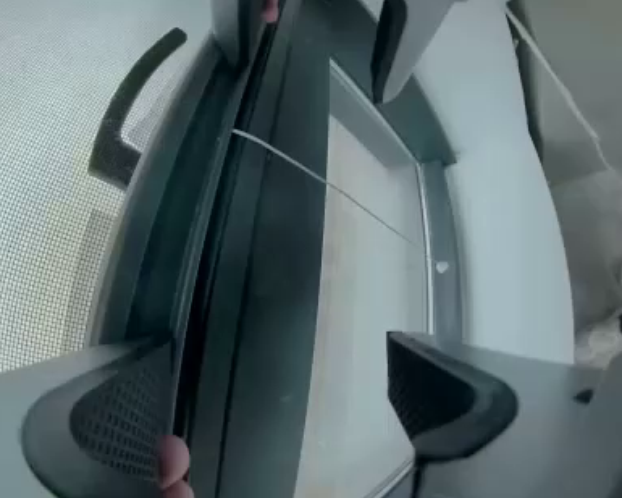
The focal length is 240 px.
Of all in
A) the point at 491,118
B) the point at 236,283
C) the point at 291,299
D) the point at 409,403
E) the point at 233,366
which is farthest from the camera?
the point at 491,118

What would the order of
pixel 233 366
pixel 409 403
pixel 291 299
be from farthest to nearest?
pixel 291 299 → pixel 233 366 → pixel 409 403

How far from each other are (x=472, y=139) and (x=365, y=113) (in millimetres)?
393

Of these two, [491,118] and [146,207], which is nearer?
[146,207]

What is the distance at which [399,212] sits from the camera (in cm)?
62.8

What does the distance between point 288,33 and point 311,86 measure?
70mm

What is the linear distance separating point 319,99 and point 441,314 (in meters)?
0.62

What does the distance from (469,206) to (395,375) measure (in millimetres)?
780

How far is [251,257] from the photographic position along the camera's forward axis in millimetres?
132

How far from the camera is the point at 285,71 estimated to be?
0.560ft

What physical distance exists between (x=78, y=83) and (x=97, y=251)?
121 millimetres

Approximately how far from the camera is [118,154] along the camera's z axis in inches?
4.33

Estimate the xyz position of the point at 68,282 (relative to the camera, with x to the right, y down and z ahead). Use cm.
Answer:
(-14.6, 2.5, 10.8)

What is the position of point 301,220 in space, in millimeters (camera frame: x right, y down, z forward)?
(-7, -20, 174)

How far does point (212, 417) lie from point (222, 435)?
12 millimetres

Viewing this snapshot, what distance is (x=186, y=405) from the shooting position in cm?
7.9

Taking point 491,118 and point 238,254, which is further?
point 491,118

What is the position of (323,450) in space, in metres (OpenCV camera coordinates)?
(0.027, 0.305, 0.321)

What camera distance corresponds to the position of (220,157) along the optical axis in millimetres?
98

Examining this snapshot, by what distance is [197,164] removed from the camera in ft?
0.30

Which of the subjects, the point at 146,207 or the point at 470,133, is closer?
the point at 146,207

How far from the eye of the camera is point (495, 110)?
548 mm

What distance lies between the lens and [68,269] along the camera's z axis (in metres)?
0.11
